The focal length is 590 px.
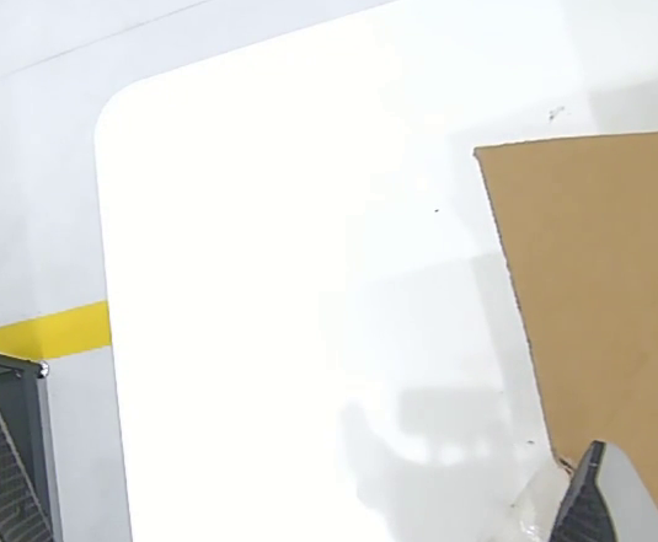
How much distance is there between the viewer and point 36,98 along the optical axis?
4.528 ft

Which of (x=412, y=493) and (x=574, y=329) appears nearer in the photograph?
(x=574, y=329)

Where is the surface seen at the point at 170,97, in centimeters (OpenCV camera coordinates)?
(-14.4, -15.5, 56.1)

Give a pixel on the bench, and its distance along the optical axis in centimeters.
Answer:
[299, 234], 50.4 centimeters

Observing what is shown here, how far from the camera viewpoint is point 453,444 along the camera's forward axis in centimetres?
43.3

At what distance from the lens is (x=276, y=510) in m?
0.434

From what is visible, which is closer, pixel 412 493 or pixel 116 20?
pixel 412 493

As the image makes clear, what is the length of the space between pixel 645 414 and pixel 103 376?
108.1 centimetres

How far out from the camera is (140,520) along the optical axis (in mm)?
445

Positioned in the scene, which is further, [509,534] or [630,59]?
[630,59]

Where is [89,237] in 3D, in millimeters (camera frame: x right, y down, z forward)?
(-505, -75, 1242)

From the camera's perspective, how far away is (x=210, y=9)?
1.377m

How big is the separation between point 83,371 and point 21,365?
0.396ft

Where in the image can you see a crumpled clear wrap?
[513, 535]

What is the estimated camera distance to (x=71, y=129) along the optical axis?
4.382 ft

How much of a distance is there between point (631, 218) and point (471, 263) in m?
0.192

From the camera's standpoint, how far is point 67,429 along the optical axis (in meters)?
1.126

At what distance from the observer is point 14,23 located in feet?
4.798

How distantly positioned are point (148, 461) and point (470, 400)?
262mm
